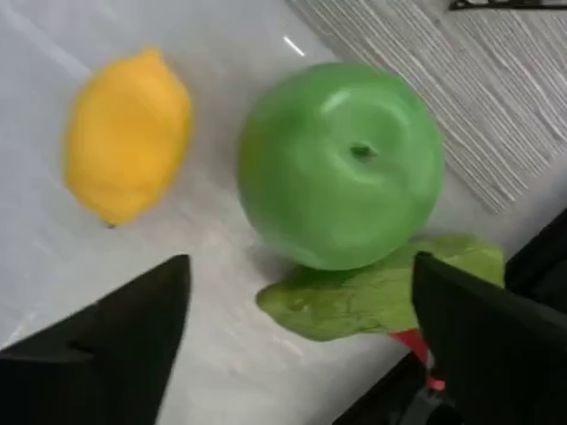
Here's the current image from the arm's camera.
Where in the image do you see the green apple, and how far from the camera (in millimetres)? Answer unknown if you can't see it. (340, 165), 125 mm
